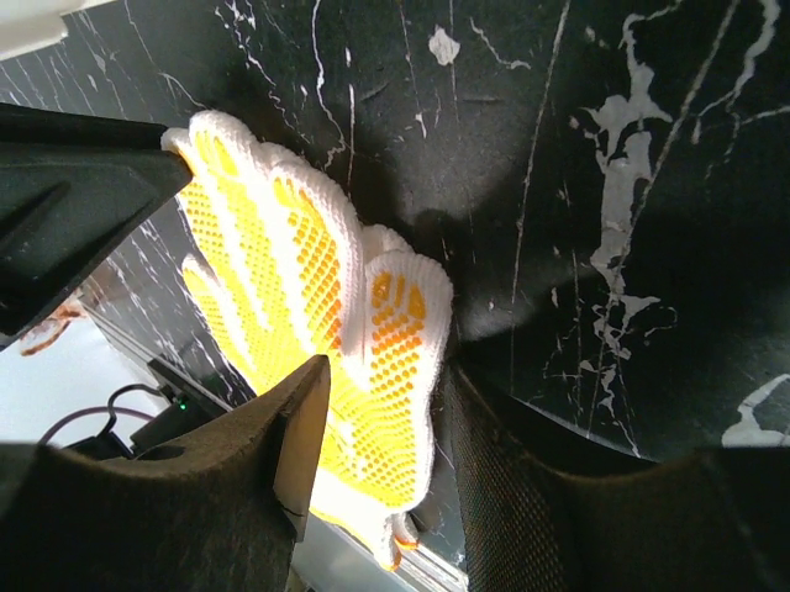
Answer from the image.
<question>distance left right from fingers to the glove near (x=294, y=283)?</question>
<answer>Left 3.0 centimetres.</answer>
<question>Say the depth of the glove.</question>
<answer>15.6 centimetres.</answer>
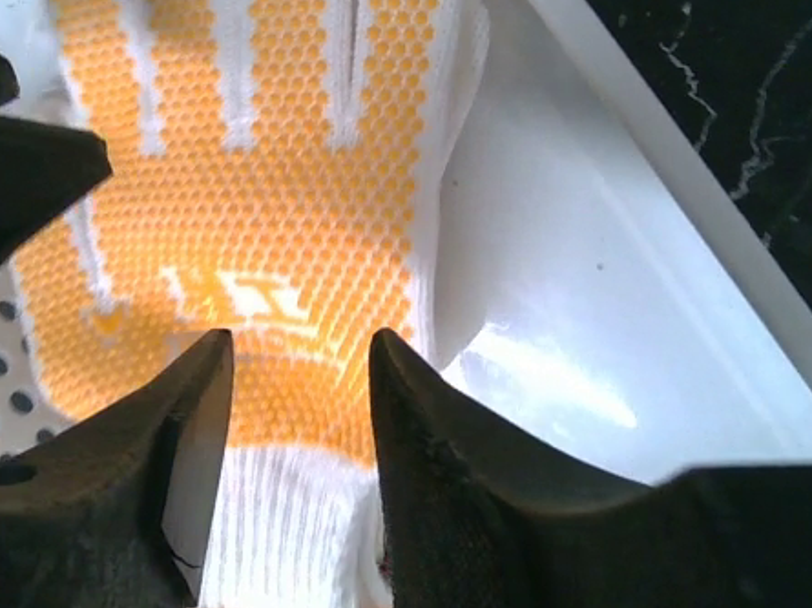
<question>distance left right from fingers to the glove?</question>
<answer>Left 0.8 centimetres.</answer>
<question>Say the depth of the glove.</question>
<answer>17.6 centimetres.</answer>
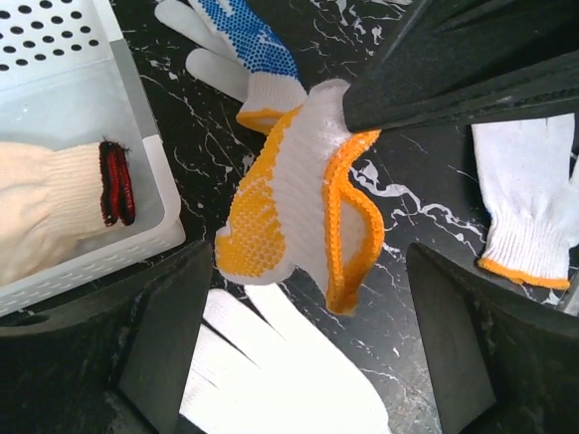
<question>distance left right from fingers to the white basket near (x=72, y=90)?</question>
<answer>Left 21.0 centimetres.</answer>
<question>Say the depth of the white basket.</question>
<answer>33.8 centimetres.</answer>
